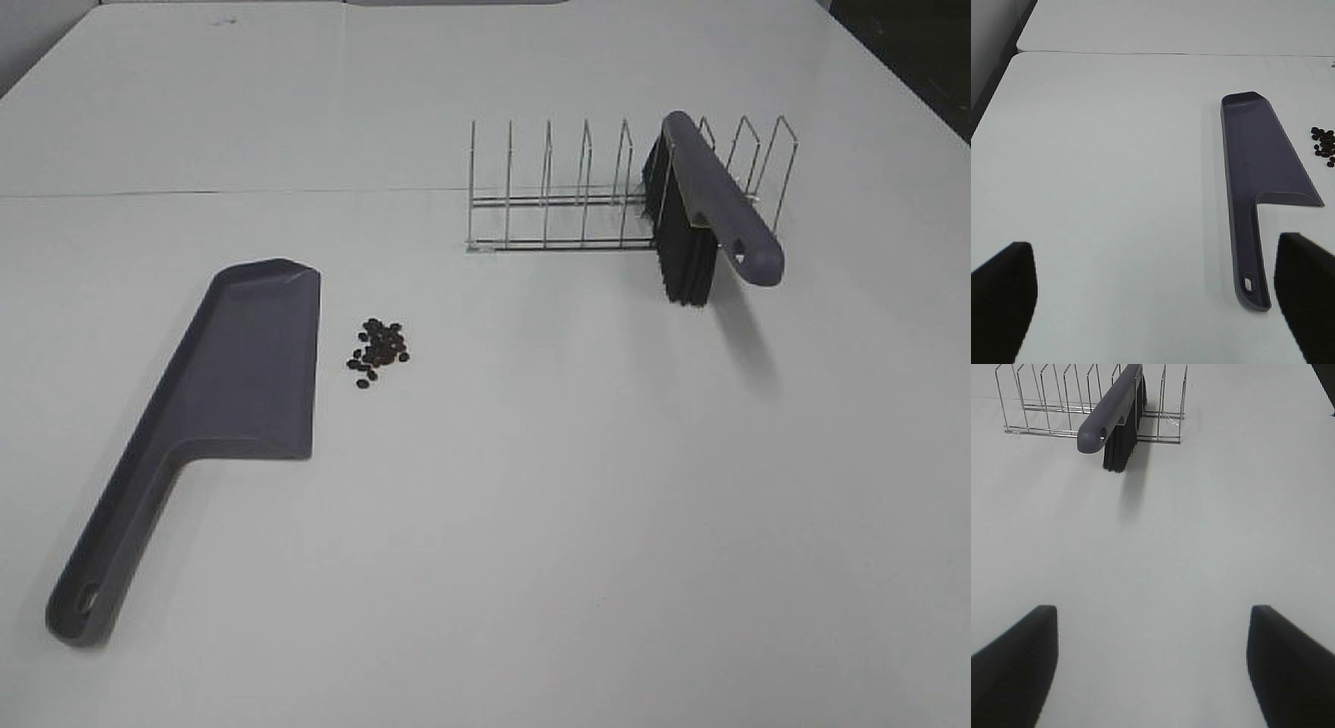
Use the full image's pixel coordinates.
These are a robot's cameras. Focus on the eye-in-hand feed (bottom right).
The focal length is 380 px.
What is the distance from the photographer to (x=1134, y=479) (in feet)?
1.87

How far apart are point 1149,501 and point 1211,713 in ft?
0.96

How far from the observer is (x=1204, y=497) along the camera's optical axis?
1.788ft

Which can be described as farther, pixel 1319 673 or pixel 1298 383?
pixel 1298 383

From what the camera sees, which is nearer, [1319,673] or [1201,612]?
[1319,673]

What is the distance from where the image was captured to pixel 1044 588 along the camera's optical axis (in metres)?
0.43

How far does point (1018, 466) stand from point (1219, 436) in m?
0.34

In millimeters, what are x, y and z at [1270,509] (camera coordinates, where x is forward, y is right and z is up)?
(530, 164, 52)

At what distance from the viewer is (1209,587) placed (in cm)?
43.8

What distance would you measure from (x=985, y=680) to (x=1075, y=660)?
318 millimetres

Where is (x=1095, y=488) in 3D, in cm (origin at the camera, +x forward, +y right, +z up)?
(55.5, -8.4, 8.5)

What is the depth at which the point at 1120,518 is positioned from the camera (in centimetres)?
51.3

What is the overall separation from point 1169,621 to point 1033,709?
31.6 centimetres

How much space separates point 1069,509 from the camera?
0.52 meters

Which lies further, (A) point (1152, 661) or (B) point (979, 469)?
(B) point (979, 469)

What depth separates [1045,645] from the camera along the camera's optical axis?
0.10 metres

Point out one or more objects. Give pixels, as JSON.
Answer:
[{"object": "wire rack", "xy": [1048, 398]}]

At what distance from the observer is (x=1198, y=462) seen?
0.60 metres
